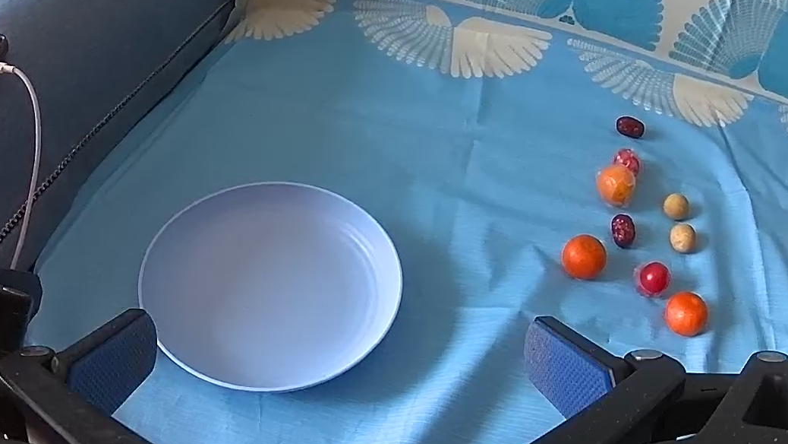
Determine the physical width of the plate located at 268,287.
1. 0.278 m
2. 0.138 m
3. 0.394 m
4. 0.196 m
4. 0.196 m
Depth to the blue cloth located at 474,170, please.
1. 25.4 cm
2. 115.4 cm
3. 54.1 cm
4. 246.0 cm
3. 54.1 cm
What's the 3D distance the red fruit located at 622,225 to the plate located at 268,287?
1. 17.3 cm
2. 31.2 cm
2. 31.2 cm
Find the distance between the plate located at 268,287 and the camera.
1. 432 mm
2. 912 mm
1. 432 mm
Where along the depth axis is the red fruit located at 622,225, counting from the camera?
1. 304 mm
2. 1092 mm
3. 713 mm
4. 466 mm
4. 466 mm
